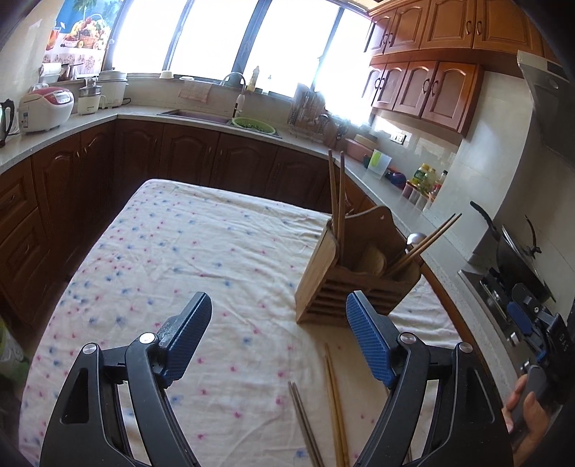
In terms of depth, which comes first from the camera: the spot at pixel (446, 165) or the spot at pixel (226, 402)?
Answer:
The spot at pixel (226, 402).
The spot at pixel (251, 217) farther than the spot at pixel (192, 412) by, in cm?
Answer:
33.9 centimeters.
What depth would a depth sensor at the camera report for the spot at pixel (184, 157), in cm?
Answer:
118.7 centimeters.
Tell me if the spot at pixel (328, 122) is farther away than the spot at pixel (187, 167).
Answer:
Yes.
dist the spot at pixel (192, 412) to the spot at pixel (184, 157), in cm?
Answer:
129.9 centimeters.
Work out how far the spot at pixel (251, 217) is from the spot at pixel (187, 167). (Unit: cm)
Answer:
95.0 centimeters.
